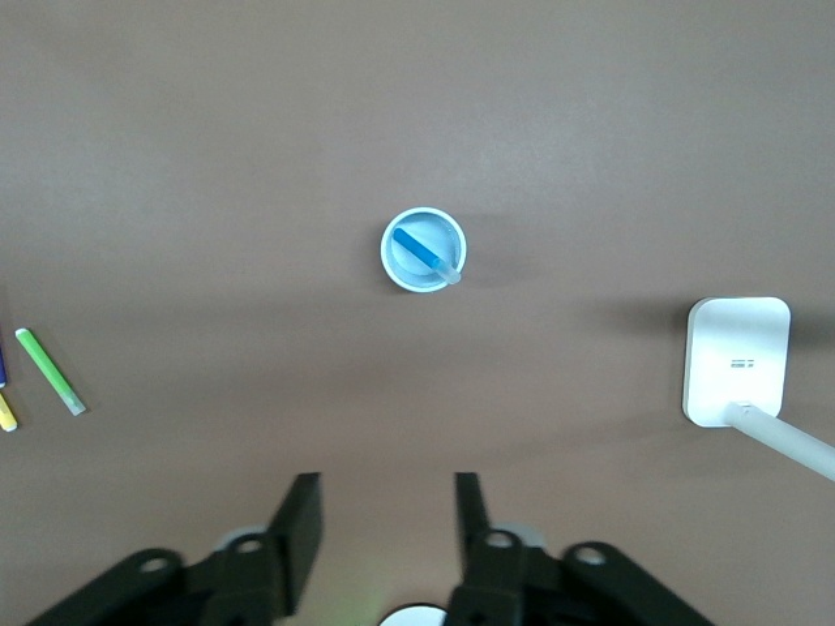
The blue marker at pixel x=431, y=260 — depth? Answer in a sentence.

In camera coordinates, the blue marker at pixel x=431, y=260 has a depth of 23.3 in.

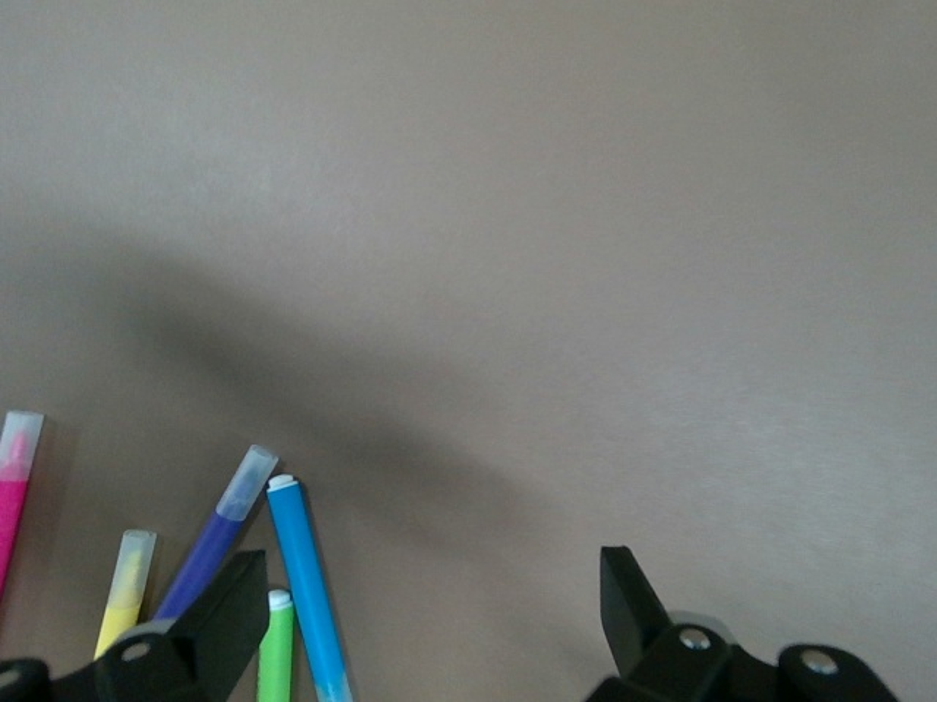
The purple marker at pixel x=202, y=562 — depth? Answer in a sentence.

In camera coordinates, the purple marker at pixel x=202, y=562 has a depth of 10.6 in.

